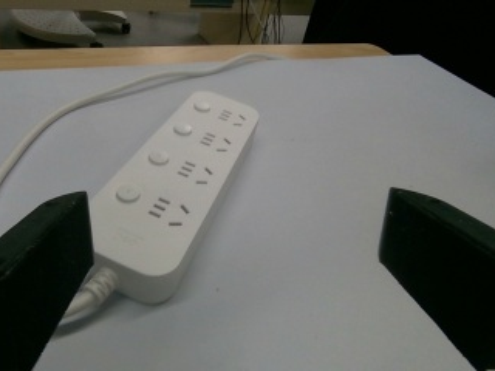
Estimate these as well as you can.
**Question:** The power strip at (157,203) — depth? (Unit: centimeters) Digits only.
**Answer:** 21.2

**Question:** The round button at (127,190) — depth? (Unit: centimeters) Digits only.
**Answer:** 21.2

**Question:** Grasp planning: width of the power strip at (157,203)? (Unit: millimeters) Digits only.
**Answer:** 68

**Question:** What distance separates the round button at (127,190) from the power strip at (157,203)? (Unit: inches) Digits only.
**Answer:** 0.8

